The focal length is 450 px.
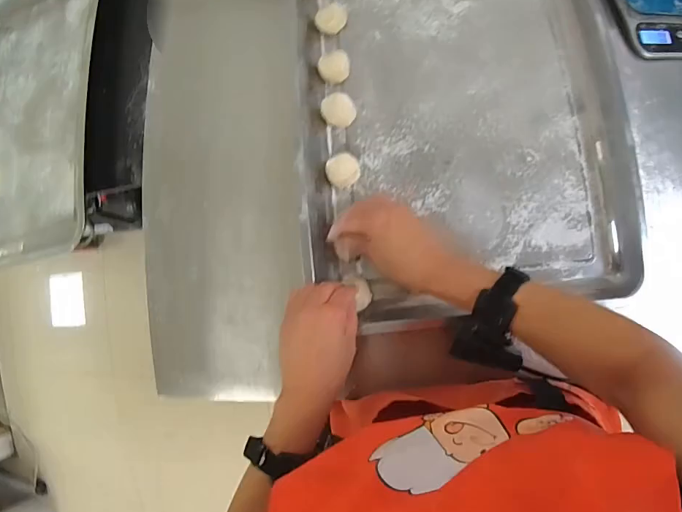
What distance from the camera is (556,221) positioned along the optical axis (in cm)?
48.7

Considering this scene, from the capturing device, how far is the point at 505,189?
50.1 cm

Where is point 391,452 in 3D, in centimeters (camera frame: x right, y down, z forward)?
(3.4, 13.6, 29.2)

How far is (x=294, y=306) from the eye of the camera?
1.416 ft

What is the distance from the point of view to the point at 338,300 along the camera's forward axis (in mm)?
416

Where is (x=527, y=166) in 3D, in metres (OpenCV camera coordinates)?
(0.219, -0.109, 0.496)

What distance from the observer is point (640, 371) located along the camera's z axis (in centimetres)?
27.2

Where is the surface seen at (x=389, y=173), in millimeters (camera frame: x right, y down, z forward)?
(56, -97, 522)

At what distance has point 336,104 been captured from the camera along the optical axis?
0.516m

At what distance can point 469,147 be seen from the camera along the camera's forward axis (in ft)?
1.664

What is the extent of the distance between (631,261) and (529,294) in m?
0.199

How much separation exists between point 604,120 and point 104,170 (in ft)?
2.426

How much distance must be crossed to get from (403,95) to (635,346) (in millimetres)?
383

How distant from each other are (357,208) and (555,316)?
221 mm

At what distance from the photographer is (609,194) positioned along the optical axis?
0.465 meters

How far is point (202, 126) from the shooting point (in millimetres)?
839
